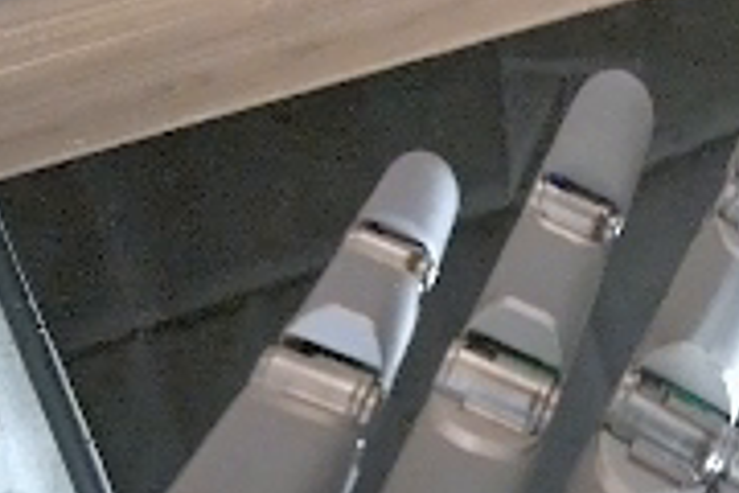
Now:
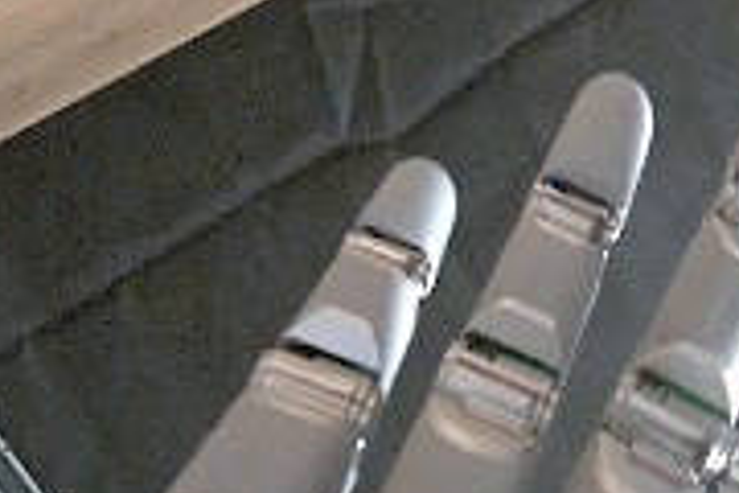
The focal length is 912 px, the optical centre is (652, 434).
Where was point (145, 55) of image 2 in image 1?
[334, 74]
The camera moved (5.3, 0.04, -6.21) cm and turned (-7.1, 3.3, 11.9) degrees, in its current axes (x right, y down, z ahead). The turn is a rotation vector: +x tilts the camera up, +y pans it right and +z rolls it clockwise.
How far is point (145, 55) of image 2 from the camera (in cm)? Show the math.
In image 1: (334, 74)
Lens distortion: small, but non-square pixels can throw off triangulation
Depth ~ 58.4 cm
